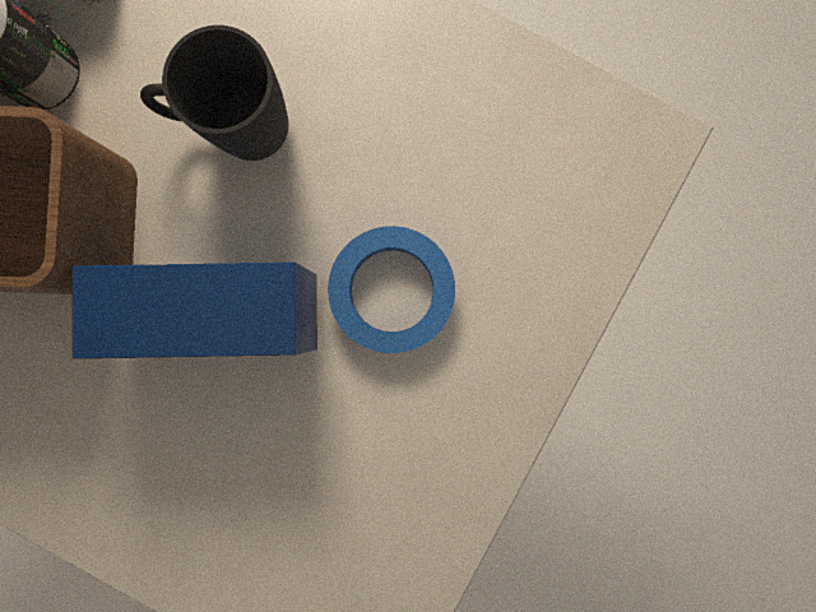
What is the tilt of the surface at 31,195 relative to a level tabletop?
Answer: 0 deg
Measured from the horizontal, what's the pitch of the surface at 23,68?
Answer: 90 deg
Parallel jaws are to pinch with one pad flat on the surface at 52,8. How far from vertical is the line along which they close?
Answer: 90 deg
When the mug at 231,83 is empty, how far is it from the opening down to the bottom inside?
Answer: 0.098 meters
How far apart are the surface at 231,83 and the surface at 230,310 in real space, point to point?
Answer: 0.227 meters
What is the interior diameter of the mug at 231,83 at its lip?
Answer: 0.078 meters
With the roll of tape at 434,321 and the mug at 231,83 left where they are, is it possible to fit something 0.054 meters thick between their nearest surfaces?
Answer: yes
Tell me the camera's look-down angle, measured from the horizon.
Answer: 88 deg
